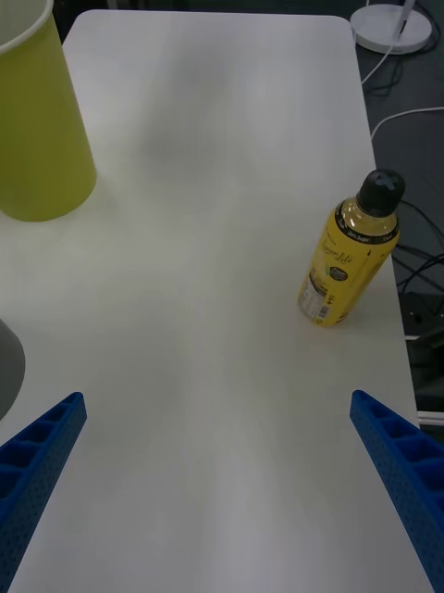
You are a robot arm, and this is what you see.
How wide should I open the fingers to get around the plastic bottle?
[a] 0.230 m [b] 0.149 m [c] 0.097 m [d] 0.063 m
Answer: d
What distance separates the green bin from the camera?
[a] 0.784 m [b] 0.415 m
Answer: b
